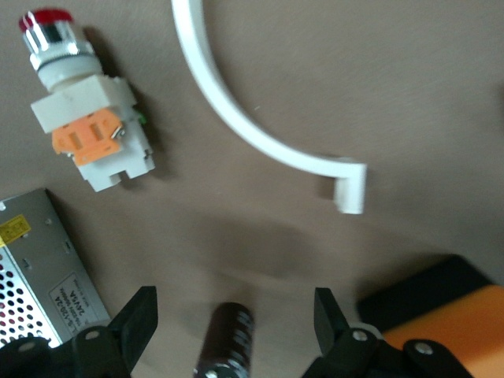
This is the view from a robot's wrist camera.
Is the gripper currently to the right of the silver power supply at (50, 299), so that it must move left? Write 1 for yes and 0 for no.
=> 1
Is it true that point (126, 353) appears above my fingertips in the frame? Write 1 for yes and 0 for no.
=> 0
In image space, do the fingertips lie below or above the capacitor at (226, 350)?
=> above
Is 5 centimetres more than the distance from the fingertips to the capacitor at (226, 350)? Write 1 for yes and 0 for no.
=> 1
